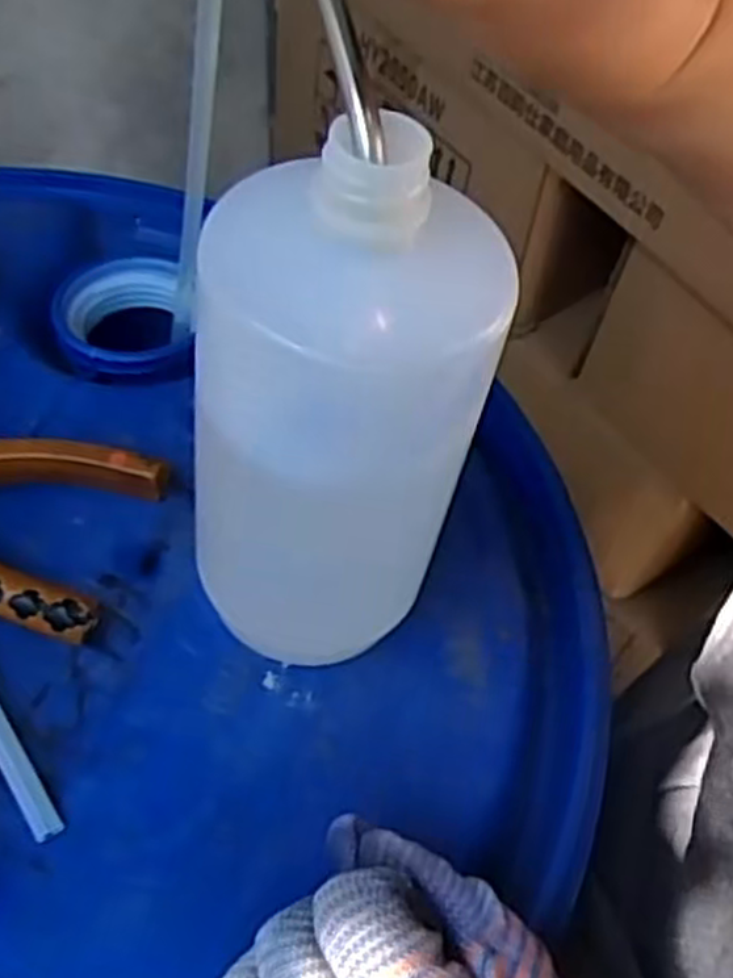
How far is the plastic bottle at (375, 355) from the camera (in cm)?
31.0
